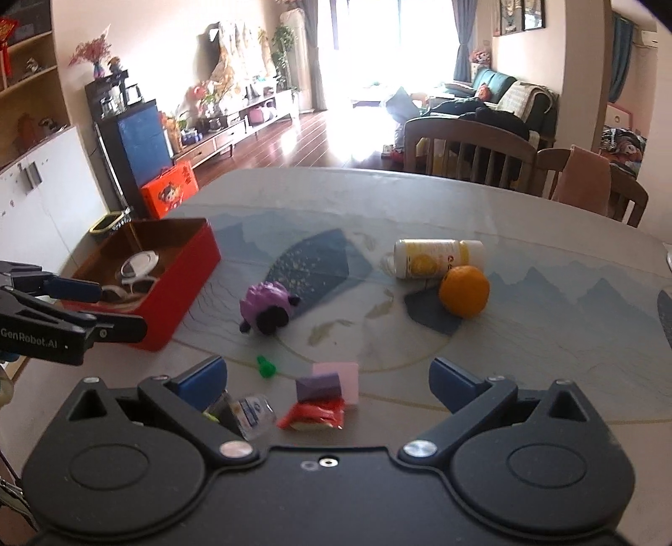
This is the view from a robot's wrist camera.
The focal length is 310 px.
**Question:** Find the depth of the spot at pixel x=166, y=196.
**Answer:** 204.1 cm

